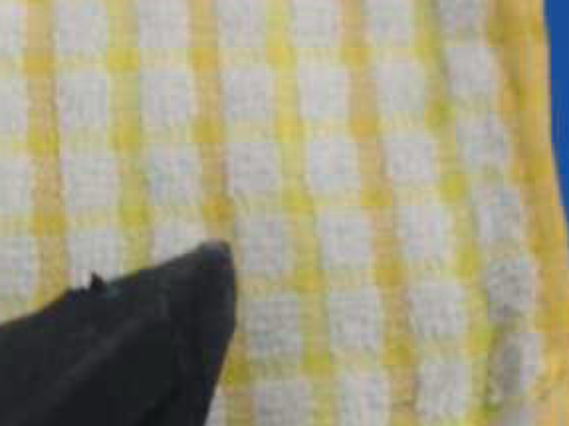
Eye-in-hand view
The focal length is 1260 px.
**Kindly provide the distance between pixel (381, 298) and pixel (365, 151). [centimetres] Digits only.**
2.5

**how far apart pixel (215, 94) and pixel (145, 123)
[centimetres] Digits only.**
1.2

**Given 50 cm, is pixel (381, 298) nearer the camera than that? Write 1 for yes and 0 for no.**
1

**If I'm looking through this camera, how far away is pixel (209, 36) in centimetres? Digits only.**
21.3

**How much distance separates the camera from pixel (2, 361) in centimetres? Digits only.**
10.4

